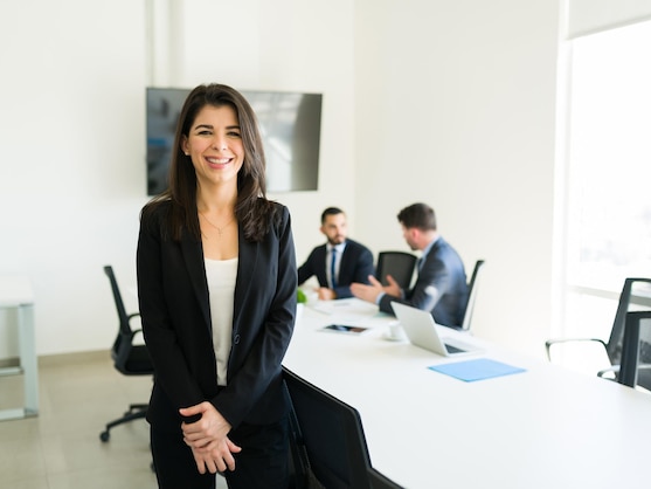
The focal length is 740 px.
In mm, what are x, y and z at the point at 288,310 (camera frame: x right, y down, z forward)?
(-103, 181, 2037)

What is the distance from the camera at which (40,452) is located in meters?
4.32

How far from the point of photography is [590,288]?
490 cm

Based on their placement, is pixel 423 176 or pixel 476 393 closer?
pixel 476 393

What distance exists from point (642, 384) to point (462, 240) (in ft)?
9.44

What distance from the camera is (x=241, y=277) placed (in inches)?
76.1

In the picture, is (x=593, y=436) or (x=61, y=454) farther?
(x=61, y=454)

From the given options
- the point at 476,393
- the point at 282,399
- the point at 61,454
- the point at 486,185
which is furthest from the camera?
the point at 486,185

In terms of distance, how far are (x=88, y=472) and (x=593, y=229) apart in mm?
3488

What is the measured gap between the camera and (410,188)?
21.3 feet

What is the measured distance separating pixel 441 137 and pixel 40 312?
3.67 m

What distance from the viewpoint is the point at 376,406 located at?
2529 mm

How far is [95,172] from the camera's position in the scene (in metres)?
6.35

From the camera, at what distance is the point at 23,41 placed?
19.7ft

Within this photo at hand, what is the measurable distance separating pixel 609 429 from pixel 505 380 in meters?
0.59

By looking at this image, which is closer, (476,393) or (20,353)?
(476,393)

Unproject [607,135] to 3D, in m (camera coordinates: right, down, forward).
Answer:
(1.84, -0.71, 4.83)

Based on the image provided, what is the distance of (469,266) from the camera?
19.1 feet

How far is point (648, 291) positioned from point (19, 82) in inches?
195

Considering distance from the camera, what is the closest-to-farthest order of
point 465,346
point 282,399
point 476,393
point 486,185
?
point 282,399 → point 476,393 → point 465,346 → point 486,185

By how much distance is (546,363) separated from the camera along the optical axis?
3092 millimetres

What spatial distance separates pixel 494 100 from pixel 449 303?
1827 millimetres

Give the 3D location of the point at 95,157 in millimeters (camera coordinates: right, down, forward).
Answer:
(-1965, -743, 6341)
